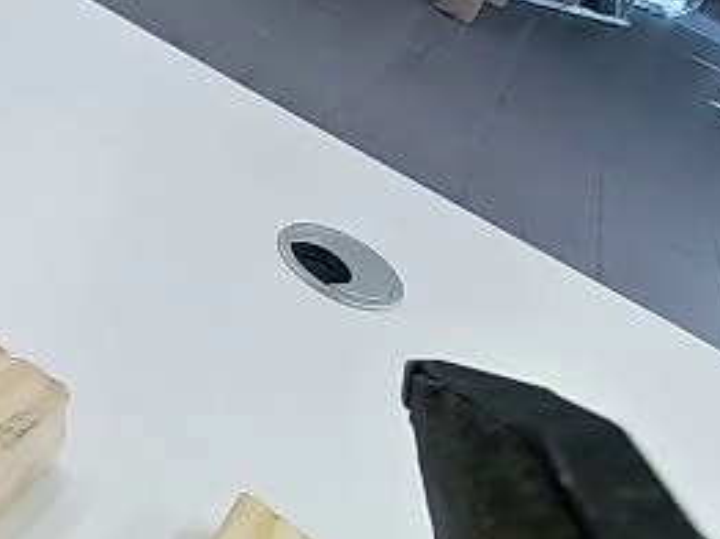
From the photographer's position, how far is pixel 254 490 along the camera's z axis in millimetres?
228

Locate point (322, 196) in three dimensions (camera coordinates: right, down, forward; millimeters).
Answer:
(-18, -35, 409)

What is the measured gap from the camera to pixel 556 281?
451mm

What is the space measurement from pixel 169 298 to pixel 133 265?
0.063 feet

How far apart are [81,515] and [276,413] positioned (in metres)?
0.08

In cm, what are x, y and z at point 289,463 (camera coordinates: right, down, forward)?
(-2.0, 5.8, 24.5)

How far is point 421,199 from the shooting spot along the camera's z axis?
1.517ft

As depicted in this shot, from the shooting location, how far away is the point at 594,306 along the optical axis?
1.473ft

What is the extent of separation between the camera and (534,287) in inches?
17.14

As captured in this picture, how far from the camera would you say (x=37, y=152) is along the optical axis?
1.049ft

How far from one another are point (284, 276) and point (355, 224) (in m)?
0.08

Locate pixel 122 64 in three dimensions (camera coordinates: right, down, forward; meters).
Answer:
(-0.122, -0.106, 0.426)

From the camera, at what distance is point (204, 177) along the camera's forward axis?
36.9 cm

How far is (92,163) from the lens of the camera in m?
0.33

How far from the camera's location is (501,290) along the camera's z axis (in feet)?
1.36
